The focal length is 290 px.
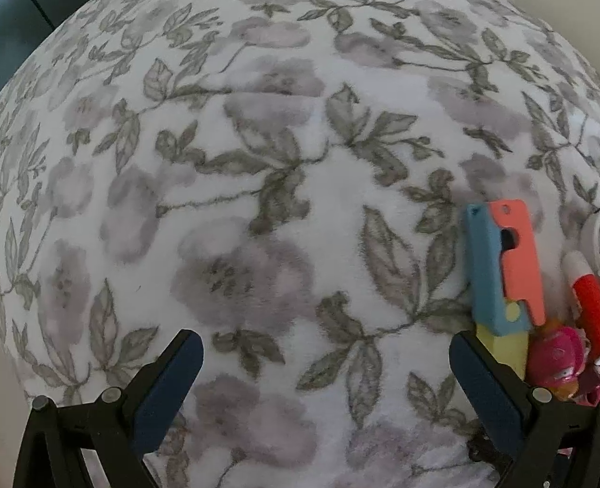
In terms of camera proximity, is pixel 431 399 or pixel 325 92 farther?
pixel 325 92

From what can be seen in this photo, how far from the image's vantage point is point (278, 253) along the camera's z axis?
5.83 inches

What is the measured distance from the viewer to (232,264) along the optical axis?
5.82 inches

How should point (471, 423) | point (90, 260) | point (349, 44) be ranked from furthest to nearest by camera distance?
1. point (349, 44)
2. point (90, 260)
3. point (471, 423)

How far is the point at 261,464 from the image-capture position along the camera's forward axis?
0.404 ft

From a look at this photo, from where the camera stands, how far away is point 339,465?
121 mm

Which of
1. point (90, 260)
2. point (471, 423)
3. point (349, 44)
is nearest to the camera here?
point (471, 423)

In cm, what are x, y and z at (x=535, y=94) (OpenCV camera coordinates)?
(19.8, -13.1, 16.6)

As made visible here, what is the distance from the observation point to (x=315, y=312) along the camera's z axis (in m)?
0.140

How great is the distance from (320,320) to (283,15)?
0.792ft

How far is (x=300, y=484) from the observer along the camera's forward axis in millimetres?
119

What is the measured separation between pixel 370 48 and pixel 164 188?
17.5 centimetres

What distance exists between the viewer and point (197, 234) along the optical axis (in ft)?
0.502

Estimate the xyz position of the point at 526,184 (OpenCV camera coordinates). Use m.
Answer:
(0.149, -0.041, 0.149)

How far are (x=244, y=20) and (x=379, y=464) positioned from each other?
13.16 inches

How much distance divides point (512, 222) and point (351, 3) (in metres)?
0.232

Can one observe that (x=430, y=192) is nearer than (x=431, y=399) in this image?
No

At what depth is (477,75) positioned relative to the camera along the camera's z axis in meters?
0.172

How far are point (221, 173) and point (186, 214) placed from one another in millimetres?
31

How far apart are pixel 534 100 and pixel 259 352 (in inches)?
11.04

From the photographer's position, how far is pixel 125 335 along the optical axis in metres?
0.143

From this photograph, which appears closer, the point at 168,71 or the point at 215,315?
the point at 215,315

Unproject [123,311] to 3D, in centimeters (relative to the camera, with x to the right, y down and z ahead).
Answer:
(-10.4, 3.8, 14.6)
